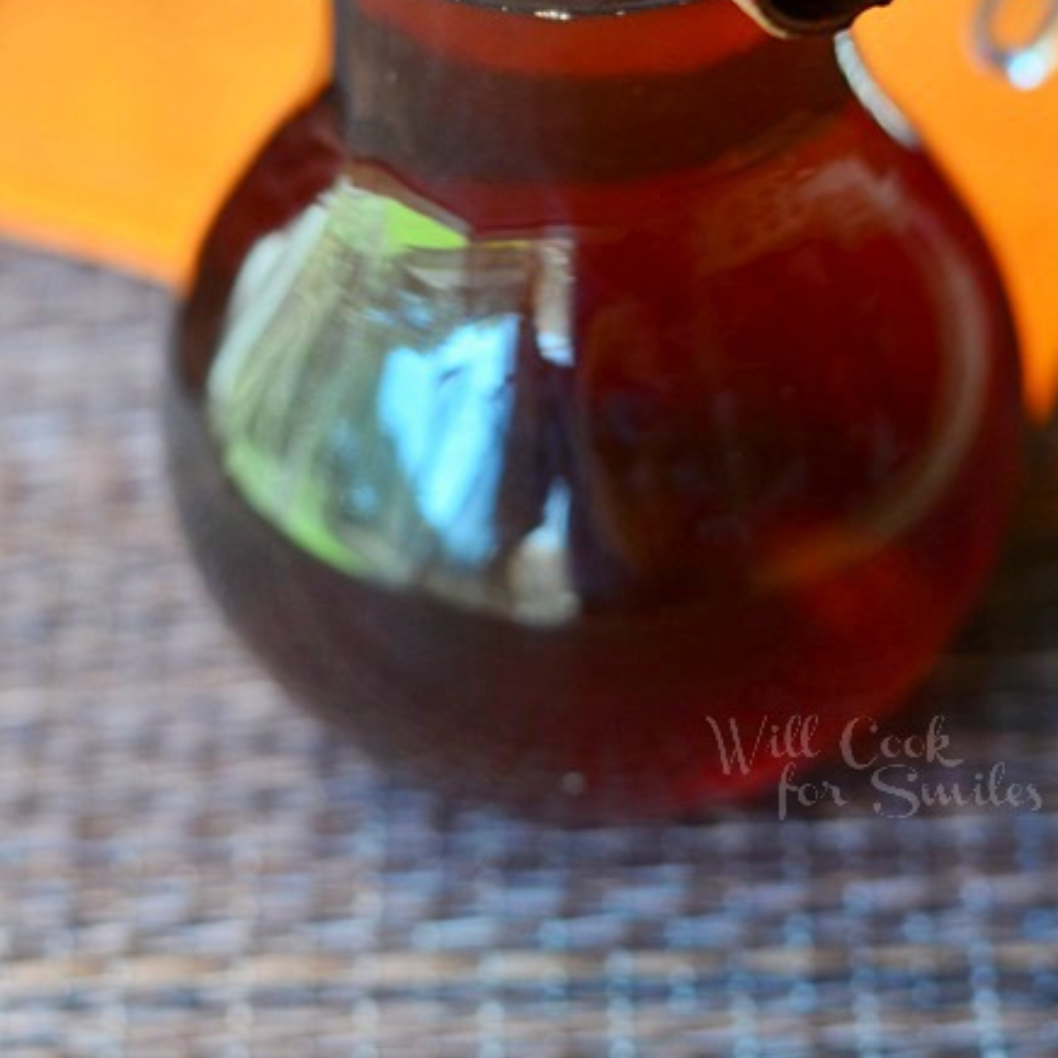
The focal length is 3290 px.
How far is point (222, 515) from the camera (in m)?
0.30
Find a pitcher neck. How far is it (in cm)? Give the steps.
Location: (554, 93)
Edge pixels: (336, 78), (840, 103)
Size in pixels = √((840 − 336)² + (103 − 78)²) = 505 px
Real size ≈ 4.3 cm
Depth = focal length × real size ÷ size in pixels = 3290 × 4.3 ÷ 505 = 28.0 cm
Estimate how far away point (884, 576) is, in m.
0.30
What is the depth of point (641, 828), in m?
0.32
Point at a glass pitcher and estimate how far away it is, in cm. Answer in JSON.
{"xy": [607, 253], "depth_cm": 28.3}
